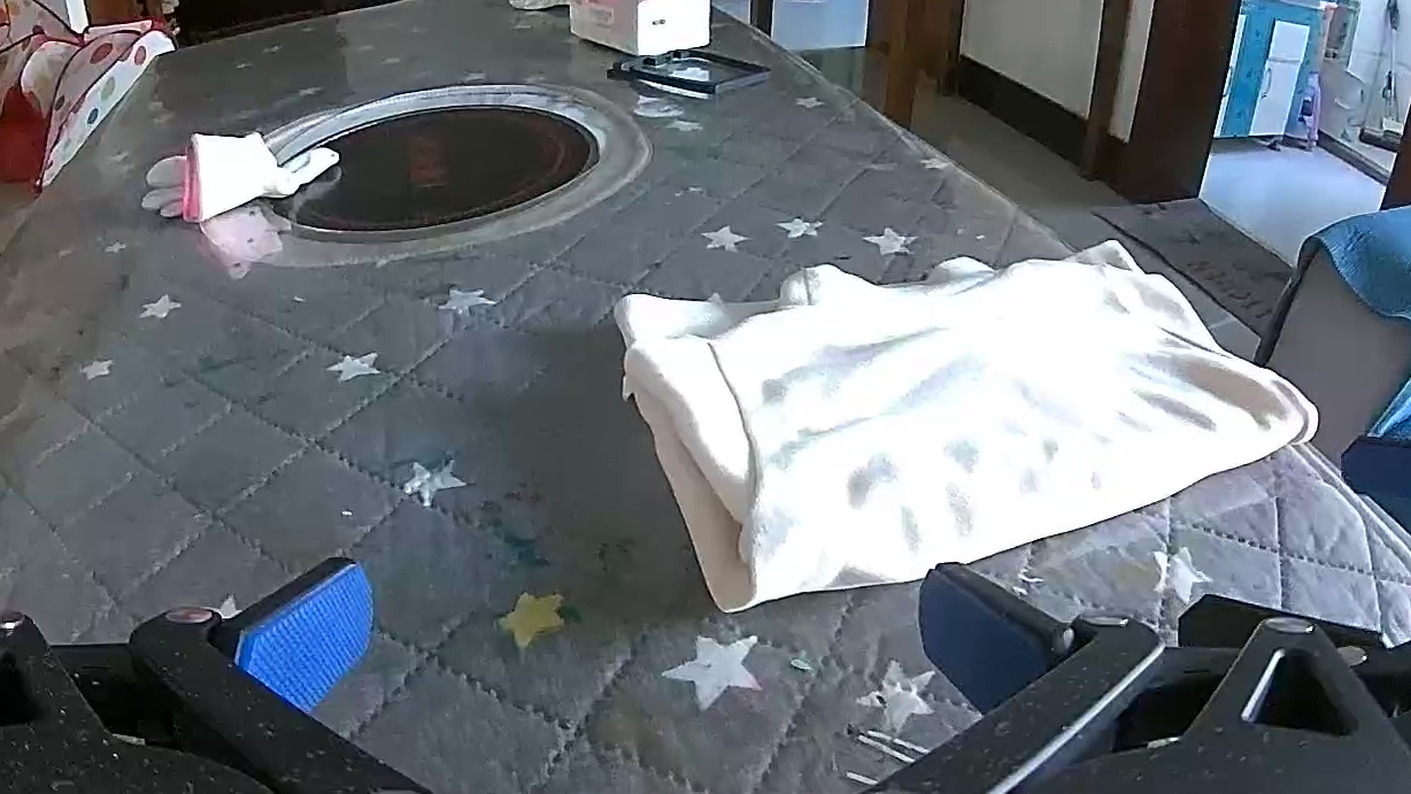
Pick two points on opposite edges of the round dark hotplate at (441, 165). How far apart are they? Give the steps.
Actual size ~ 20.9 cm
Edge pixels: (304, 189), (595, 140)
Apparent size = sqrt((595 - 304)**2 + (189 - 140)**2) = 295 px
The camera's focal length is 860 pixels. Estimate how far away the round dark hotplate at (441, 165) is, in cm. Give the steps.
Distance from the camera = focal length * actual size / apparent size = 860 * 20.9 / 295 = 60.9 cm
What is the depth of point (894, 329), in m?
0.353
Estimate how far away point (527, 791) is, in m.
0.211
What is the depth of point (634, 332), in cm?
35.5
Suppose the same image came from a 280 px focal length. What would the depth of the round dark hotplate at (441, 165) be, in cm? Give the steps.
Distance from the camera = focal length * actual size / apparent size = 280 * 20.9 / 295 = 19.8 cm
